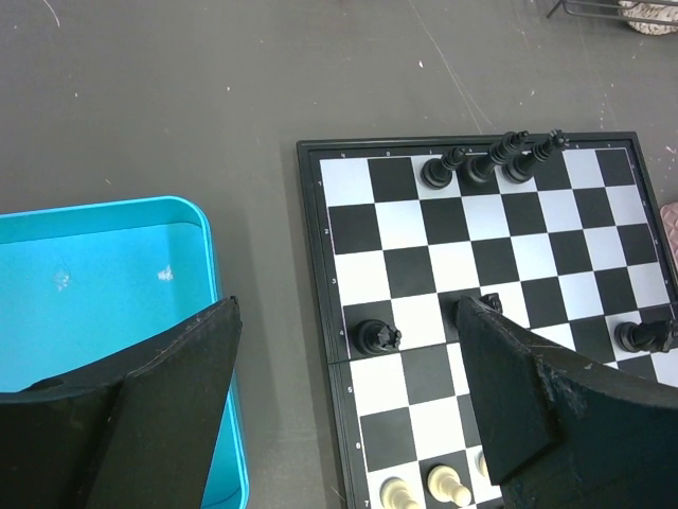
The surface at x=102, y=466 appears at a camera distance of 6.8 cm.
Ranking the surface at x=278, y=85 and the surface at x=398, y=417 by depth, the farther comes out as the surface at x=278, y=85.
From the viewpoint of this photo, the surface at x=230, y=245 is 29.4 cm away.
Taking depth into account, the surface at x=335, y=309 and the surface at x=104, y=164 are 18.9 cm apart.
